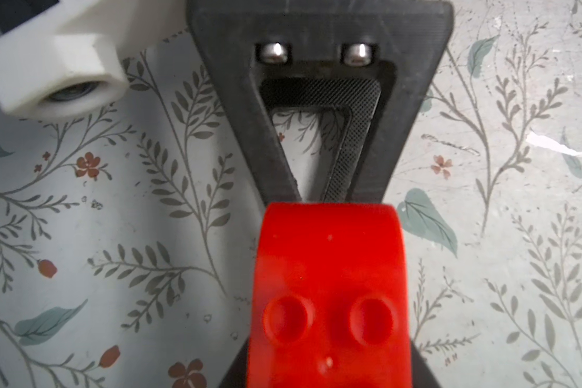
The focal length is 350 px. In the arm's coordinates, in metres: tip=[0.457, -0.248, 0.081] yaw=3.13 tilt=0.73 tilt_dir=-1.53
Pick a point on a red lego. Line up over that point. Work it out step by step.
Red lego: pixel (330, 326)
Going straight down, the gripper lands at: (325, 349)
Offset right in the picture: about 0.003 m
Offset up in the picture: about 0.011 m
Picture right, in the arm's axes = (cos(yaw), sin(yaw)) = (cos(3.13), sin(3.13)) = (-1.000, 0.012)
Picture up, in the arm's axes = (-sin(yaw), cos(yaw)) = (-0.012, -1.000)
Move = offset right * picture right + offset up * picture up = 0.003 * (-1.000, 0.012) + 0.011 * (-0.012, -1.000) = (-0.003, -0.011) m
New position = tip + move = (0.457, -0.248) + (-0.003, -0.011) = (0.454, -0.259) m
Distance to move = sqrt((-0.003)^2 + (-0.011)^2) = 0.011 m
Lined up before moving (within 0.02 m)? 0.011 < 0.02, so yes
